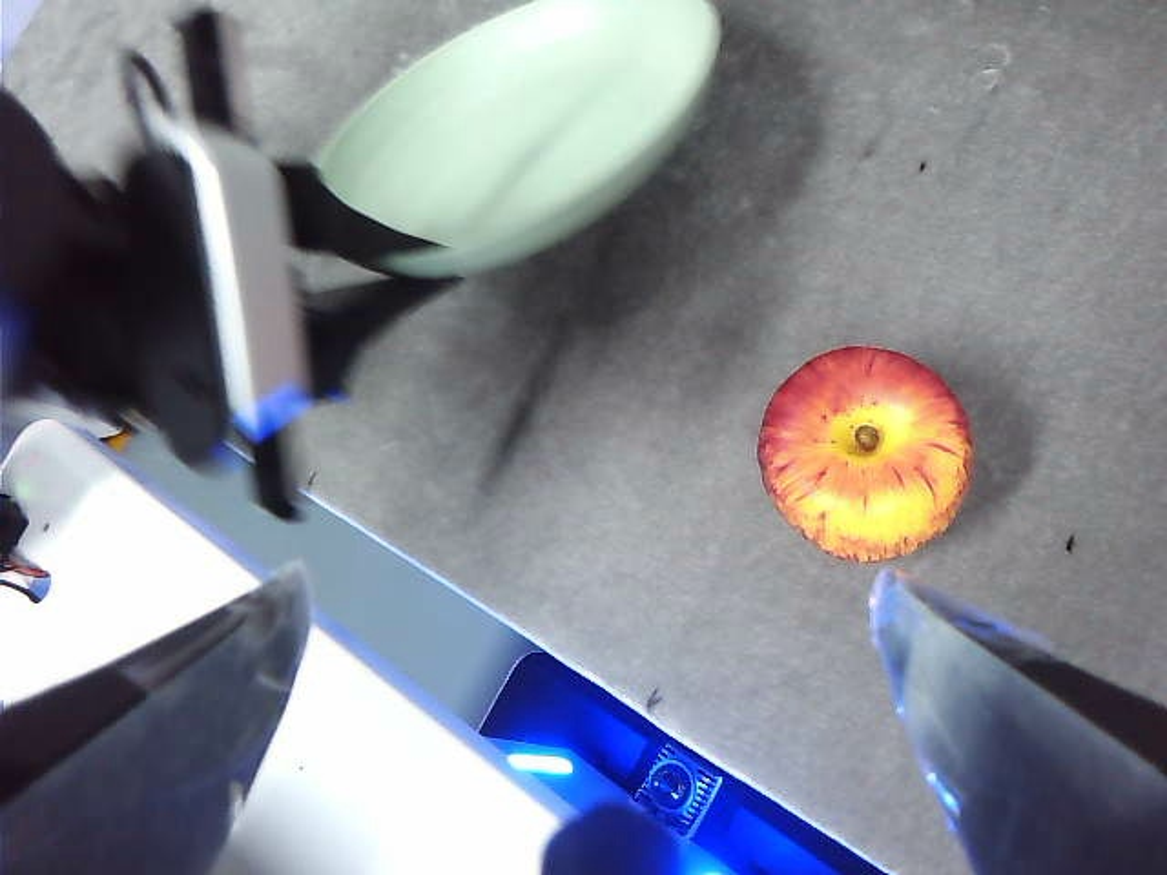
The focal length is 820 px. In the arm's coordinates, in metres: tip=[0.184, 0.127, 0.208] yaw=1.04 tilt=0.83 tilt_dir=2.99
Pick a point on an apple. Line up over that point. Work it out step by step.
Apple: pixel (865, 442)
Going straight down, the gripper lands at: (792, 698)
Gap right in the image ≈ 0.039 m
Gap up in the image ≈ 0.073 m
Image right, in the arm's axes = (cos(yaw), sin(yaw)) = (cos(1.04), sin(1.04)) = (0.506, 0.862)
Image up, in the arm's axes = (-sin(yaw), cos(yaw)) = (-0.862, 0.506)
Move = gap right × image right + gap up × image up = 0.039 × (0.506, 0.862) + 0.073 × (-0.862, 0.506) = (-0.043, 0.071) m
Target = tip + move = (0.184, 0.127) + (-0.043, 0.071) = (0.141, 0.198) m
Distance to move = √((-0.043)² + 0.071²) = 0.083 m
Lined up already (within 0.02 m)? 0.083 ≥ 0.02, so no
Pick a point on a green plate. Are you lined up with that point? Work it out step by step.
Green plate: pixel (529, 126)
Going straight down, the gripper lands at: (792, 698)
Gap right in the image ≈ -0.085 m
Gap up in the image ≈ 0.235 m
Image right, in the arm's axes = (cos(yaw), sin(yaw)) = (cos(1.04), sin(1.04)) = (0.506, 0.862)
Image up, in the arm's axes = (-sin(yaw), cos(yaw)) = (-0.862, 0.506)
Move = gap right × image right + gap up × image up = -0.085 × (0.506, 0.862) + 0.235 × (-0.862, 0.506) = (-0.246, 0.046) m
Target = tip + move = (0.184, 0.127) + (-0.246, 0.046) = (-0.062, 0.173) m
Distance to move = √((-0.246)² + 0.046²) = 0.250 m
Lined up (within 0.02 m)? 0.250 ≥ 0.02, so no
